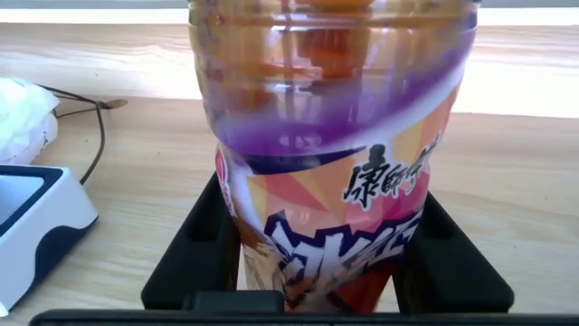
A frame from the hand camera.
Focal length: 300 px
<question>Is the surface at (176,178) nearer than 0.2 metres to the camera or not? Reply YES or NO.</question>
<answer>NO</answer>
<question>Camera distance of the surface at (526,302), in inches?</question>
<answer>8.4</answer>
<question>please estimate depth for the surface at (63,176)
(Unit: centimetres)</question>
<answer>26.0</answer>
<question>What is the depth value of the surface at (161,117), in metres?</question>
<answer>0.491</answer>
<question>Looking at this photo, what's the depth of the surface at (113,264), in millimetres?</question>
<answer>251</answer>
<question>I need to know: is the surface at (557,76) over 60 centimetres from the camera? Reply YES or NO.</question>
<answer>NO</answer>
